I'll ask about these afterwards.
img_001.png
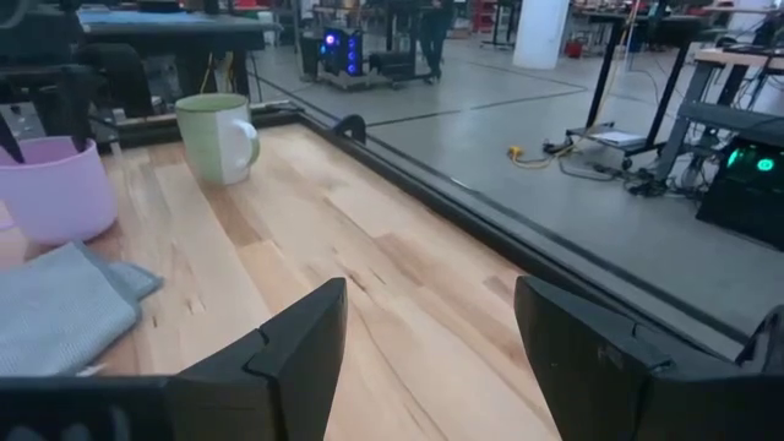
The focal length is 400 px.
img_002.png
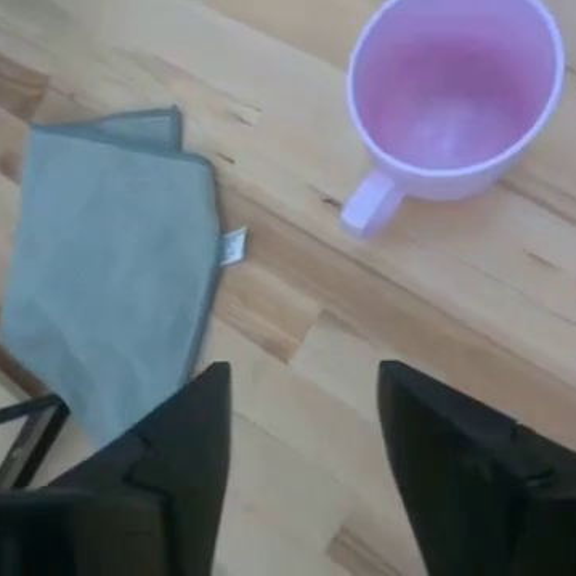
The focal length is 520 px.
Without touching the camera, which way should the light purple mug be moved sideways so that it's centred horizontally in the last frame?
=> left
